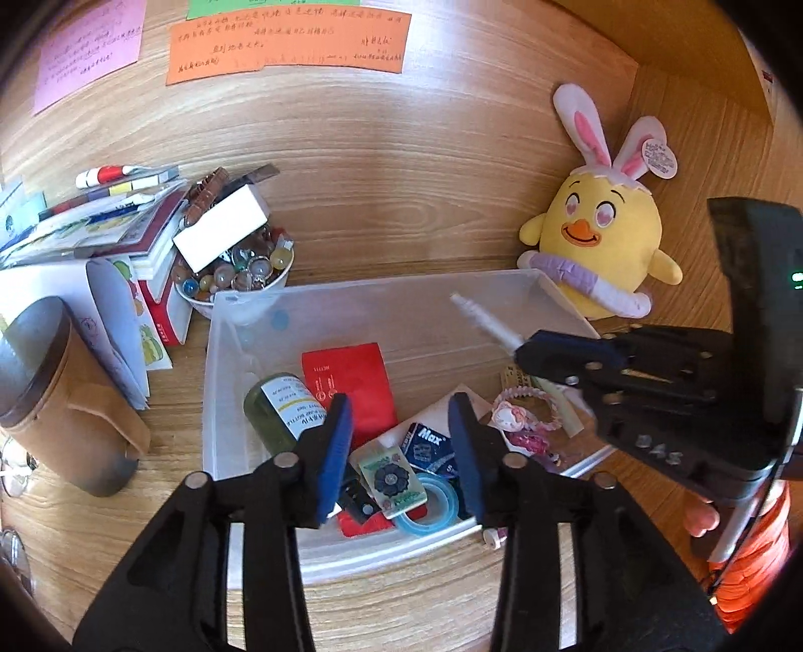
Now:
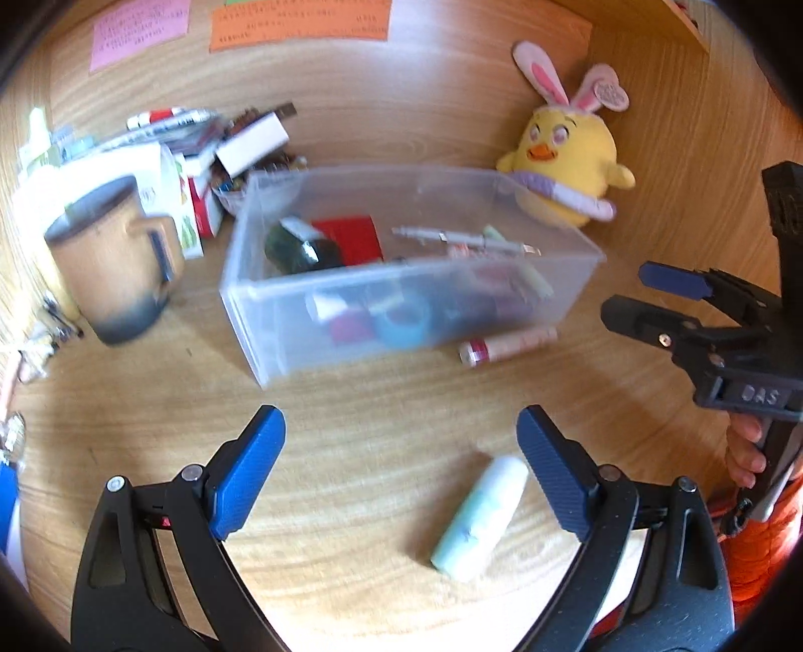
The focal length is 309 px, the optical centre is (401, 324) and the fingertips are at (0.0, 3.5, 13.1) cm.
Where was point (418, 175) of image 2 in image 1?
[435, 284]
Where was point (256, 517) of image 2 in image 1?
out of view
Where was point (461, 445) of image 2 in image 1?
[480, 626]
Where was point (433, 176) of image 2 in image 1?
[454, 283]
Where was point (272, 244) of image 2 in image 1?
[252, 403]
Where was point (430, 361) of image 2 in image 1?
[453, 547]
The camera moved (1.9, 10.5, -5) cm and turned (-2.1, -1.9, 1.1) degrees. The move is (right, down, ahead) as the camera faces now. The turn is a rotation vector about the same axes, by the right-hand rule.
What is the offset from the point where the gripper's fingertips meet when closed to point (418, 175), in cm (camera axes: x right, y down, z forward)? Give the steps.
In image 1: (435, 284)
Lens distortion: too large to triangulate
Estimated depth ≈ 26.9 cm
Right of the camera ≈ 1.6 cm
Down from the camera ≈ -14.2 cm
Offset = (right, down, depth) - fingertips = (1.6, -14.2, 26.9) - (0.0, 3.5, 13.1) = (1.6, -17.7, 13.8) cm
Between the fingers? no
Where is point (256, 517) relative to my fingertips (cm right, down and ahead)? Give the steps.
In image 1: out of view, so can't triangulate
Estimated depth ≈ 12.3 cm
Right of the camera ≈ -7.5 cm
Down from the camera ≈ 9.9 cm
Offset = (right, down, depth) - fingertips = (-7.5, 9.9, 12.3) - (0.0, 3.5, 13.1) = (-7.5, 6.4, -0.8) cm
Between the fingers? no
